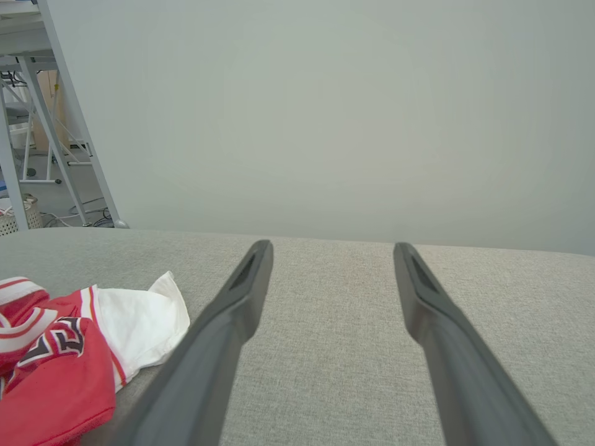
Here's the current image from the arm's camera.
- How far back from the spot at pixel (456, 145) is the spot at pixel (168, 88) along the optical axis? In cm, please. Format: JSON
- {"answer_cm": 10.9}
- Does the camera see the spot at pixel (372, 380) at a greater distance than the spot at pixel (468, 293)? Format: JSON
- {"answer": false}
- Depth reading at the spot at pixel (346, 301)? In cm, please. Format: JSON
- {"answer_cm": 31.6}
- Say how far the spot at pixel (372, 380) is from the spot at pixel (346, 301). In cm, please. Format: JSON
- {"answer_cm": 9.3}
- Depth reading at the spot at pixel (449, 411)? In cm, please. Format: JSON
- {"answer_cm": 6.0}
- What is the distance between the camera and the spot at pixel (503, 348)? In cm, please. Format: JSON
- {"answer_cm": 24.9}
- Could you work out the distance between the spot at pixel (503, 348) and the spot at pixel (168, 88)? In cm, please. Format: JSON
- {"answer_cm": 71.3}
